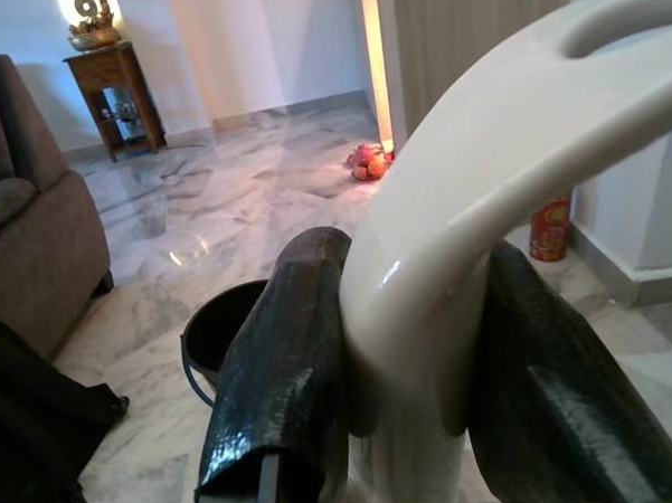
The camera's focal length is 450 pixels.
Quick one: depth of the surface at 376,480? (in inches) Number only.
3.1
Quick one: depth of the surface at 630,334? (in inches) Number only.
43.1
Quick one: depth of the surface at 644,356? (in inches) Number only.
40.9
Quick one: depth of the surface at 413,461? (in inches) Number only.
2.9
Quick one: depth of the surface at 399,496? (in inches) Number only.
3.2
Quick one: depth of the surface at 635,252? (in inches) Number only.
43.3
